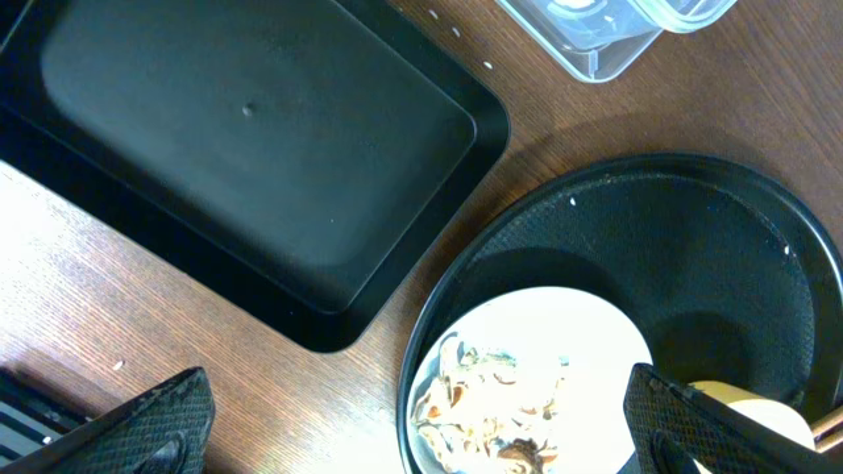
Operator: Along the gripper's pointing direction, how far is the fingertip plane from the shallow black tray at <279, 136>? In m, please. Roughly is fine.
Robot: 0.20 m forward.
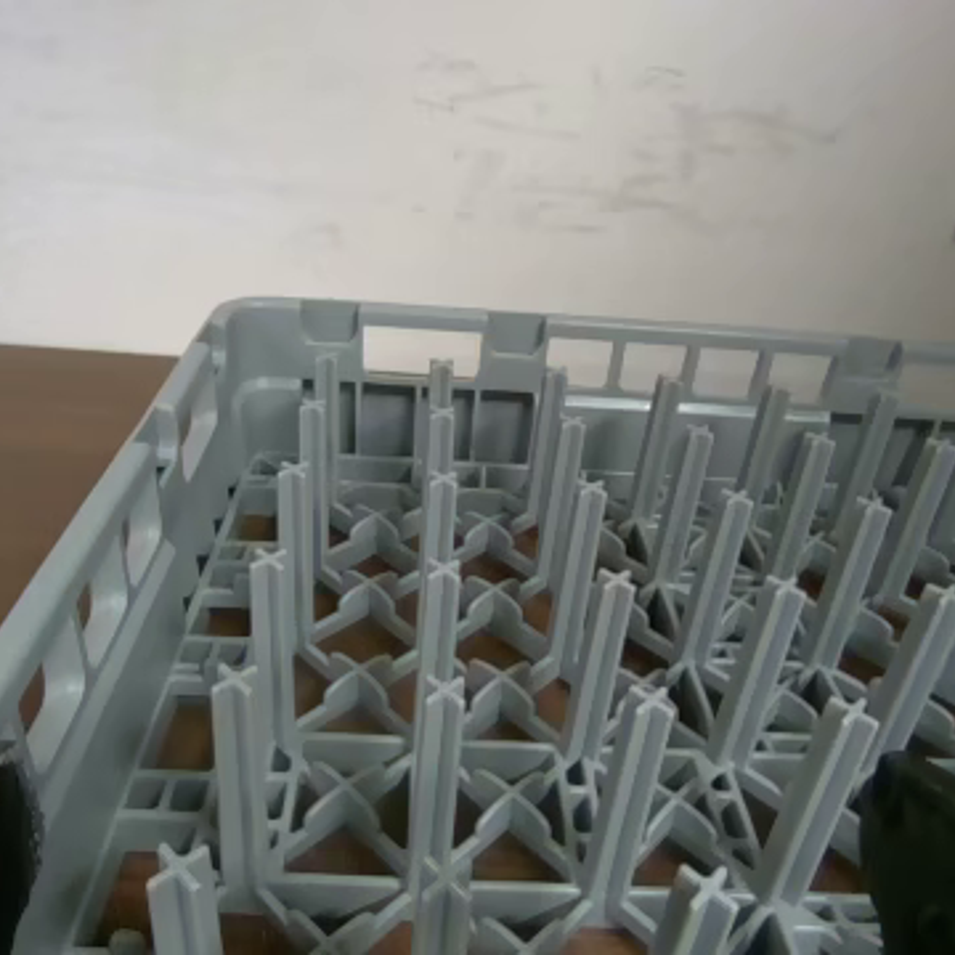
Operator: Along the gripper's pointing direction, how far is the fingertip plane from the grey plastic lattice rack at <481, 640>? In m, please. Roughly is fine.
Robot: 0.23 m forward.
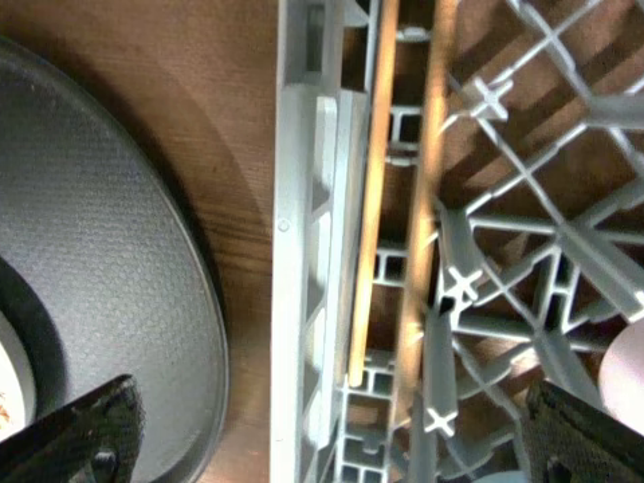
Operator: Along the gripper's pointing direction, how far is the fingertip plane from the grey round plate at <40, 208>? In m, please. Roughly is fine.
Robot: 0.18 m forward.
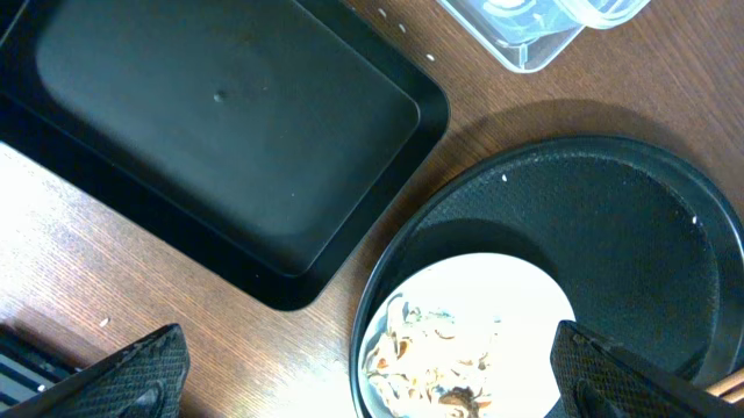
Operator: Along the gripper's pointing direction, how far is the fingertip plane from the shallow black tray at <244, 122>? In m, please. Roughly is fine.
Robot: 0.20 m forward.
